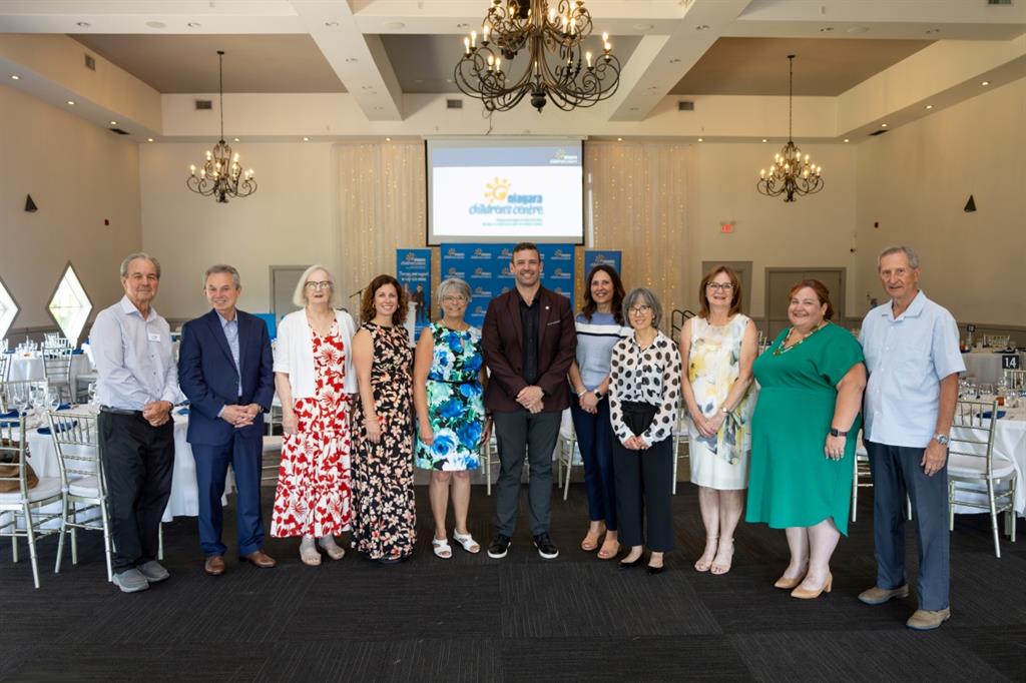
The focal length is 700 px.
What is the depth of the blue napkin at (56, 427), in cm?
439.1
